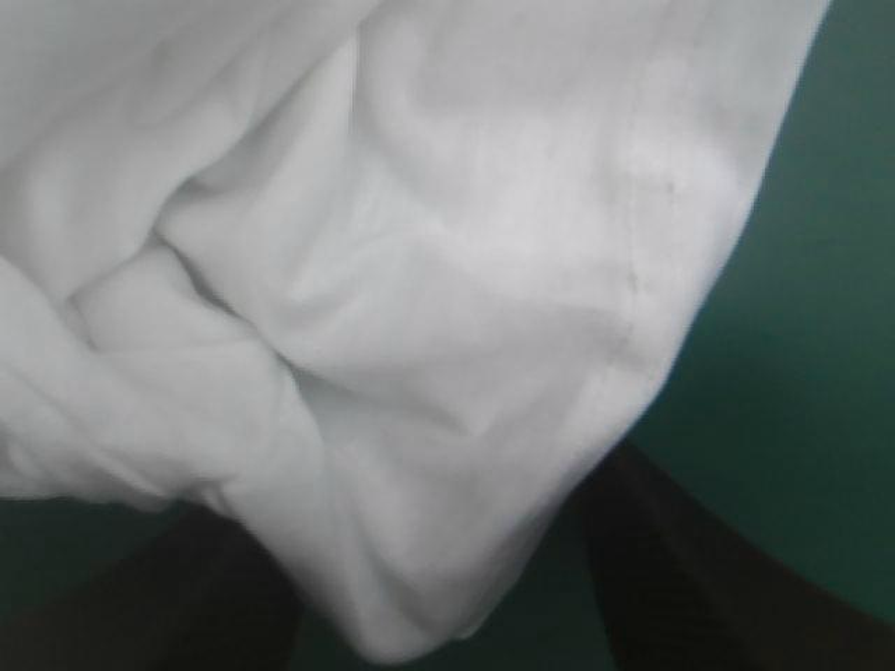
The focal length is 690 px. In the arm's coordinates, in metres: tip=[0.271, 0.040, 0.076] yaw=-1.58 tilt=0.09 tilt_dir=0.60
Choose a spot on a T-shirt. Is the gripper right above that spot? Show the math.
T-shirt: pixel (418, 280)
Spot straight below the gripper: (453, 484)
Error right in the image ≈ -0.005 m
Error up in the image ≈ 0.041 m
Image right, in the arm's axes = (cos(yaw), sin(yaw)) = (cos(-1.58), sin(-1.58)) = (-0.009, -1.000)
Image up, in the arm's axes = (-sin(yaw), cos(yaw)) = (1.000, -0.009)
Move = error right · image right + error up · image up = -0.005 · (-0.009, -1.000) + 0.041 · (1.000, -0.009) = (0.041, 0.005) m
New position = tip + move = (0.271, 0.040) + (0.041, 0.005) = (0.312, 0.045) m
Distance to move = √(0.041² + 0.005²) = 0.041 m
Lined up (within 0.02 m)? 0.041 ≥ 0.02, so no
